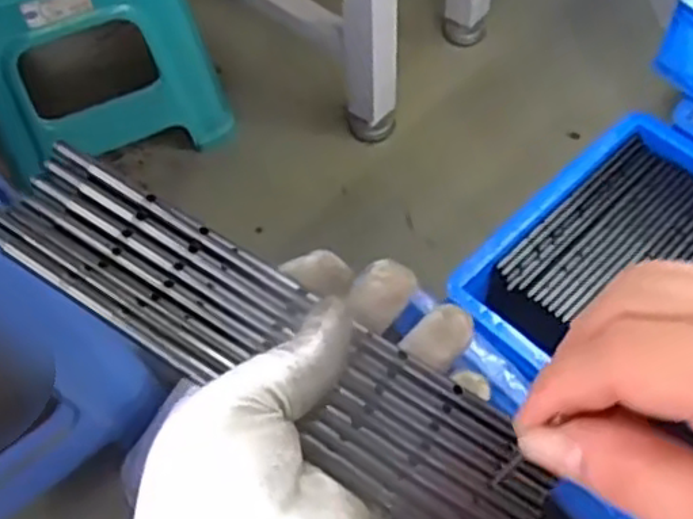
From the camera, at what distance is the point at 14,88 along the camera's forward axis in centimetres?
82.4

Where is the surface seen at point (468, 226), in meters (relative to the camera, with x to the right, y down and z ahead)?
(0.139, -0.037, 0.953)

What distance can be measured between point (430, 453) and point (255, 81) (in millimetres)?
814

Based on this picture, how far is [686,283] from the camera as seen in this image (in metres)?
0.24

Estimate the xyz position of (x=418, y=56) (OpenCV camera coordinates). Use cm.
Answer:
(9.5, -27.0, 110.9)

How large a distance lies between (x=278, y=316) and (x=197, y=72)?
67.3 centimetres

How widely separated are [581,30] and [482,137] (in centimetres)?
23.0

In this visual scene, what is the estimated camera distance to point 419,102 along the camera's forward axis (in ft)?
3.63

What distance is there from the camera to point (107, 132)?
3.022ft

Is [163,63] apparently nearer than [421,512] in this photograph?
No

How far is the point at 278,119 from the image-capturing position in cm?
100.7

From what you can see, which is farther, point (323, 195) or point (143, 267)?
point (323, 195)

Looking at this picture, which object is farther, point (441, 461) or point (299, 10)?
point (299, 10)

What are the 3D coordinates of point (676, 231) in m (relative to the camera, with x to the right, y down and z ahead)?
(0.329, -0.028, 0.838)

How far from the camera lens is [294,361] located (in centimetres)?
27.9

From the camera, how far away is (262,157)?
3.216 ft

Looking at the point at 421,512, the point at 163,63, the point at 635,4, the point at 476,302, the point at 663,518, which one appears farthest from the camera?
the point at 635,4

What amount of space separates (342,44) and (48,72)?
41.2 cm

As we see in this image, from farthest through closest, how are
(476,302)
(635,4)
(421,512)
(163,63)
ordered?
(635,4), (163,63), (476,302), (421,512)

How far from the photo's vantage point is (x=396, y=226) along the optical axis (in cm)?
94.3

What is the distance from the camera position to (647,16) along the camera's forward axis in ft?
3.60

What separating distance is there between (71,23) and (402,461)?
2.236 feet

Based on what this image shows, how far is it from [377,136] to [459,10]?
0.20 metres
